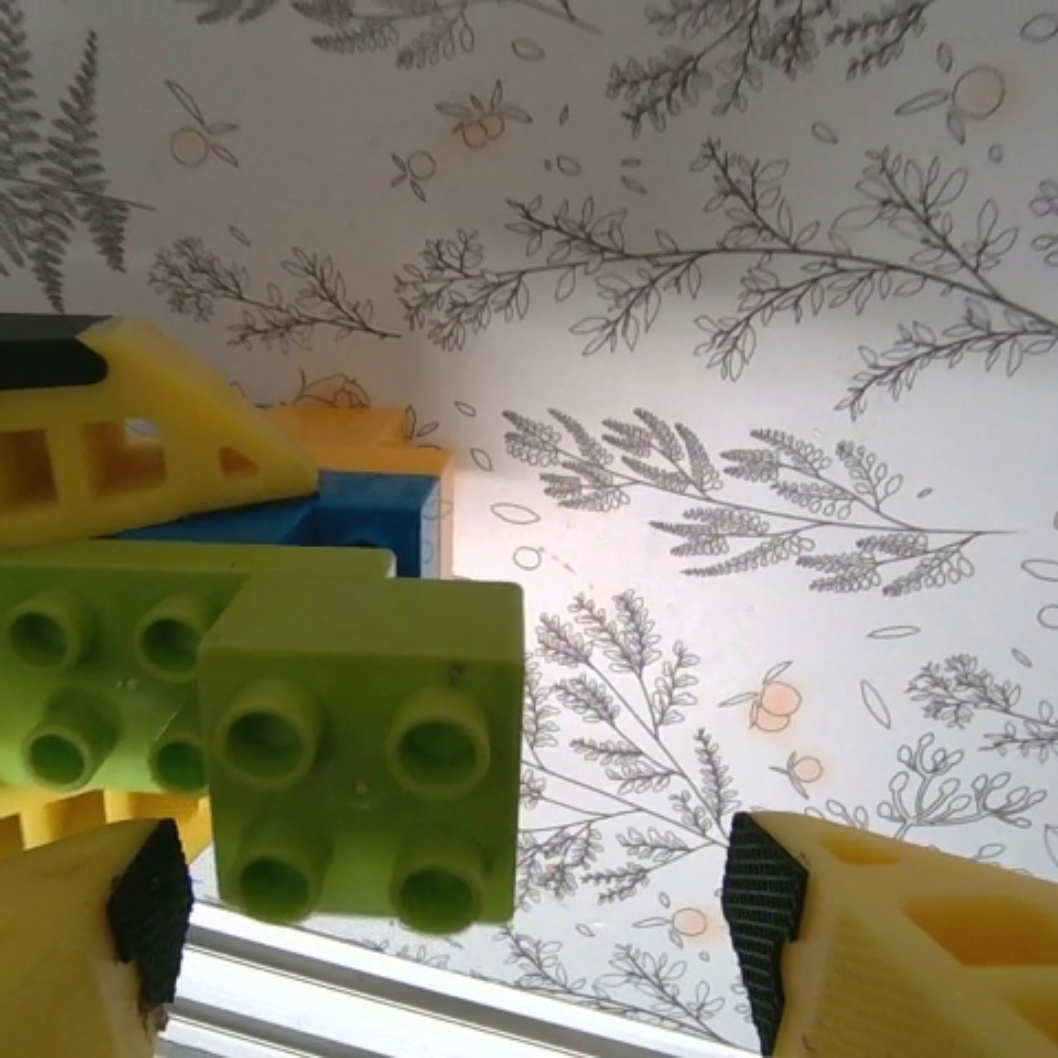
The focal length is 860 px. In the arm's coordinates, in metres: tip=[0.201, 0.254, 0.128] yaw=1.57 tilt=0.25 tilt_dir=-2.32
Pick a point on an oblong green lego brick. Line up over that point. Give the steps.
Oblong green lego brick: pixel (45, 673)
Going straight down, the gripper lands at: (458, 856)
Offset right in the image: about -0.052 m
Offset up in the image: about 0.015 m
Image right, in the arm's axes = (cos(yaw), sin(yaw)) = (cos(1.57), sin(1.57)) = (0.001, 1.000)
Image up, in the arm's axes = (-sin(yaw), cos(yaw)) = (-1.000, 0.001)
Move = offset right * image right + offset up * image up = -0.052 * (0.001, 1.000) + 0.015 * (-1.000, 0.001) = (-0.015, -0.052) m
Target = tip + move = (0.201, 0.254) + (-0.015, -0.052) = (0.186, 0.202) m
Distance to move = sqrt((-0.015)^2 + (-0.052)^2) = 0.054 m
Lined up before the move (within 0.02 m)? 0.054 >= 0.02, so no
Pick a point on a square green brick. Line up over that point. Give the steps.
Square green brick: pixel (364, 750)
Going straight down, the gripper lands at: (458, 856)
Offset right in the image: about -0.007 m
Offset up in the image: about 0.017 m
Image right, in the arm's axes = (cos(yaw), sin(yaw)) = (cos(1.57), sin(1.57)) = (0.001, 1.000)
Image up, in the arm's axes = (-sin(yaw), cos(yaw)) = (-1.000, 0.001)
Move = offset right * image right + offset up * image up = -0.007 * (0.001, 1.000) + 0.017 * (-1.000, 0.001) = (-0.017, -0.007) m
Target = tip + move = (0.201, 0.254) + (-0.017, -0.007) = (0.184, 0.247) m
Distance to move = sqrt((-0.017)^2 + (-0.007)^2) = 0.018 m
Lined up before the move (within 0.02 m)? 0.018 < 0.02, so yes
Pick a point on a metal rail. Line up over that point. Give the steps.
Metal rail: pixel (463, 1003)
Going straight down, the gripper lands at: (458, 856)
Offset right in the image: about -0.021 m
Offset up in the image: about -0.141 m
Image right, in the arm's axes = (cos(yaw), sin(yaw)) = (cos(1.57), sin(1.57)) = (0.001, 1.000)
Image up, in the arm's axes = (-sin(yaw), cos(yaw)) = (-1.000, 0.001)
Move = offset right * image right + offset up * image up = -0.021 * (0.001, 1.000) + (-0.141) * (-1.000, 0.001) = (0.141, -0.021) m
Target = tip + move = (0.201, 0.254) + (0.141, -0.021) = (0.342, 0.233) m
Distance to move = sqrt(0.141^2 + (-0.021)^2) = 0.143 m
Lined up before the move (within 0.02 m)? 0.143 >= 0.02, so no
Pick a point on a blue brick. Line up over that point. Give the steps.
Blue brick: pixel (375, 519)
Going straight down, the gripper lands at: (458, 856)
Offset right in the image: about -0.017 m
Offset up in the image: about 0.027 m
Image right, in the arm's axes = (cos(yaw), sin(yaw)) = (cos(1.57), sin(1.57)) = (0.001, 1.000)
Image up, in the arm's axes = (-sin(yaw), cos(yaw)) = (-1.000, 0.001)
Move = offset right * image right + offset up * image up = -0.017 * (0.001, 1.000) + 0.027 * (-1.000, 0.001) = (-0.027, -0.017) m
Target = tip + move = (0.201, 0.254) + (-0.027, -0.017) = (0.174, 0.237) m
Distance to move = sqrt((-0.027)^2 + (-0.017)^2) = 0.032 m
Lined up before the move (within 0.02 m)? 0.032 >= 0.02, so no
